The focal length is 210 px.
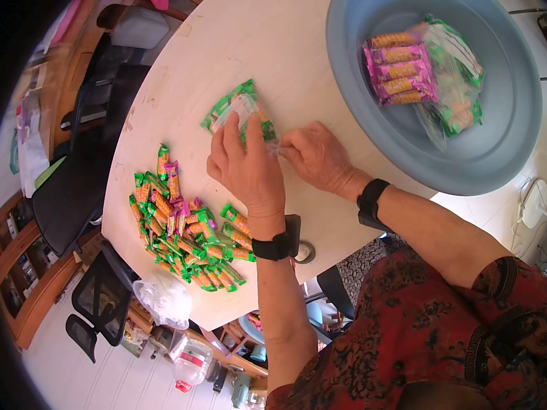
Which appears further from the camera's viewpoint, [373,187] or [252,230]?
[252,230]

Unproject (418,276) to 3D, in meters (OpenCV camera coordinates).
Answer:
(0.215, 0.107, 0.247)

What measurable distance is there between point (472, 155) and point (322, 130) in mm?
251

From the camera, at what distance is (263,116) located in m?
0.28

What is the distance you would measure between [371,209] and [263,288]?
194 mm

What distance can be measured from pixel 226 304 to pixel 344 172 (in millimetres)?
539

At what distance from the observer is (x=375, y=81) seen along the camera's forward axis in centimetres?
23.9

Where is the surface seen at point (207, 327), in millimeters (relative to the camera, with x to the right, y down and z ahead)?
(-266, 446, 660)

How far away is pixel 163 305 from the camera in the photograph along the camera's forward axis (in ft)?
1.74

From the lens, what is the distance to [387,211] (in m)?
0.24

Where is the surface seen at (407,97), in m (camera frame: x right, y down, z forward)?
(0.185, -0.162, 0.227)

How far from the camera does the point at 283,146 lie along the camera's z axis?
0.938 ft

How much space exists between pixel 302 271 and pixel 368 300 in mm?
171

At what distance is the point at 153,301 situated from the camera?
0.53 metres

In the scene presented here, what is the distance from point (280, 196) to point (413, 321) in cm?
22.6

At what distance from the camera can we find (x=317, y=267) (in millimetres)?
433

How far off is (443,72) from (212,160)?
35.6cm

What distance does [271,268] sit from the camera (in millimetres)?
295

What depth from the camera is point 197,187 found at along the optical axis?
424 mm

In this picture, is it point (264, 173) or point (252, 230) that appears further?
point (252, 230)
